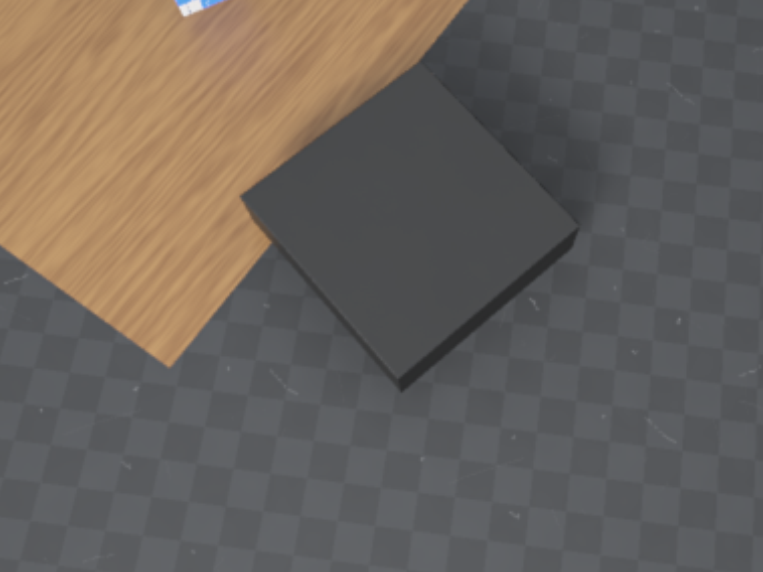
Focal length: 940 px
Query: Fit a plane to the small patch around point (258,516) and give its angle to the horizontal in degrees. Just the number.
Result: 0
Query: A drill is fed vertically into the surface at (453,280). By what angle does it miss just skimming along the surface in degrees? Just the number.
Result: 90
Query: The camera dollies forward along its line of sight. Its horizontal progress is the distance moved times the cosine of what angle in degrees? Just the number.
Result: 72
